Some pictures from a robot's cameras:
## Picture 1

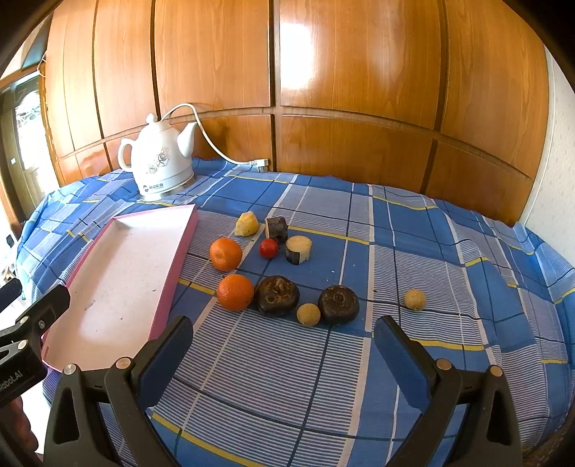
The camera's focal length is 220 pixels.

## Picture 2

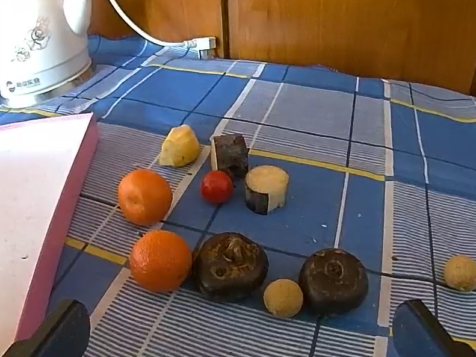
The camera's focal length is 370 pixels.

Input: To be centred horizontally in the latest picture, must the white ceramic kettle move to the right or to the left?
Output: right
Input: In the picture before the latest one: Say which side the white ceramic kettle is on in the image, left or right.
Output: left
